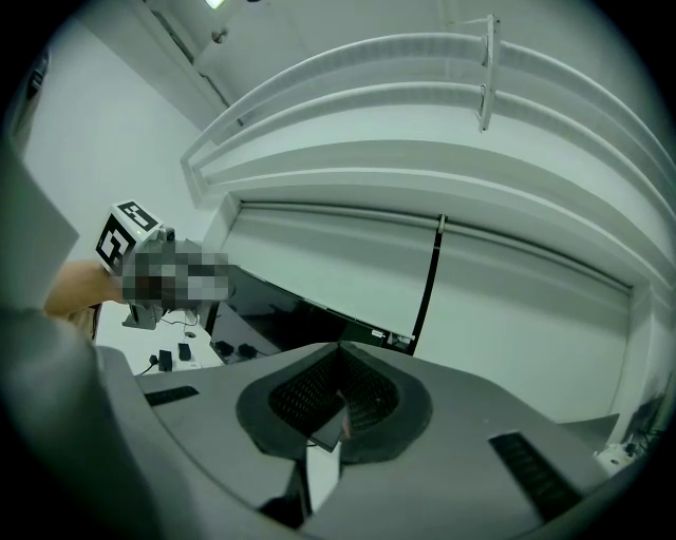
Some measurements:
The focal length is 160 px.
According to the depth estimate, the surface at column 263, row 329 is 44.8 cm from the camera.
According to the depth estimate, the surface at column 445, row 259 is 71.7 cm from the camera.
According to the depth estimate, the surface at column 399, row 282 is 77.0 cm from the camera.
